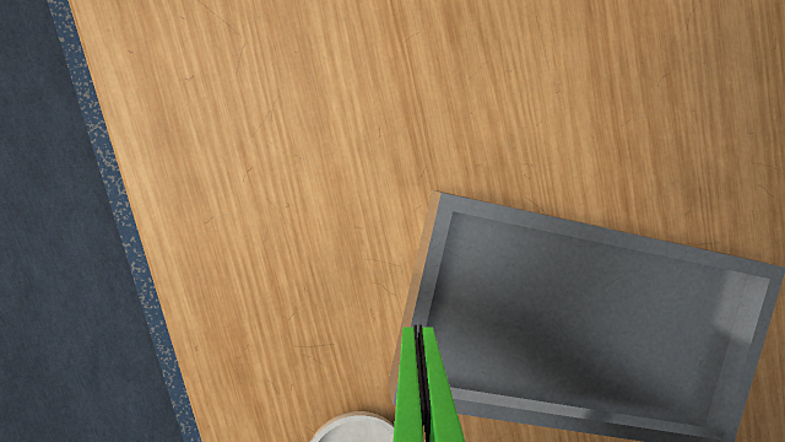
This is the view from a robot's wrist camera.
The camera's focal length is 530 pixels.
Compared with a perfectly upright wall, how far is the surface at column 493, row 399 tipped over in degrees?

3

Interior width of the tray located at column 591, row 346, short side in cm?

8.7

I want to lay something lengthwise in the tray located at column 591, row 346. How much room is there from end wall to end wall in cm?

16.8

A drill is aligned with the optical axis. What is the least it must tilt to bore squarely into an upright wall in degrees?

79

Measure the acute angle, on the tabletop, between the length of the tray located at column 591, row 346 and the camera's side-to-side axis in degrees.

13

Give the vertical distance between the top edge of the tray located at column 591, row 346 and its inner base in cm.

1.3

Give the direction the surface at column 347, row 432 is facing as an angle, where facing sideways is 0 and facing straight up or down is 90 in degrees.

90

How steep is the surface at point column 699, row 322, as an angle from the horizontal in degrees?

0

